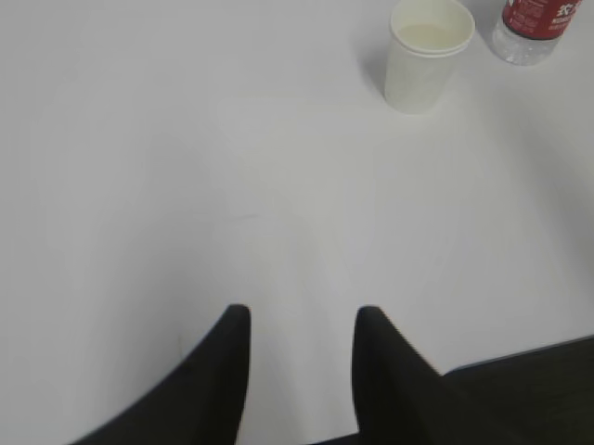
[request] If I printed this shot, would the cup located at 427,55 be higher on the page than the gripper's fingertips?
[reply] Yes.
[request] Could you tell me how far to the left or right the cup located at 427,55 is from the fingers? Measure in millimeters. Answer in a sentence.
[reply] It comes to 99 millimeters to the right.
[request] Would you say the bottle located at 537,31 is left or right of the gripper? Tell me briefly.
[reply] Confirmed: right.
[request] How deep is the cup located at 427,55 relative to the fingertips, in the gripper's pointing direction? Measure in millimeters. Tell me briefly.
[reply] Looks like 284 millimeters.
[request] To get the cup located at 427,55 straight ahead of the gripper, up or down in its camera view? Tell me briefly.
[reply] Looks like up.
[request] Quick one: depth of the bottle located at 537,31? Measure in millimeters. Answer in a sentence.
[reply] That's 429 millimeters.
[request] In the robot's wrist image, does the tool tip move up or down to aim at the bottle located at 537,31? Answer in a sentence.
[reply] Nudge it up.
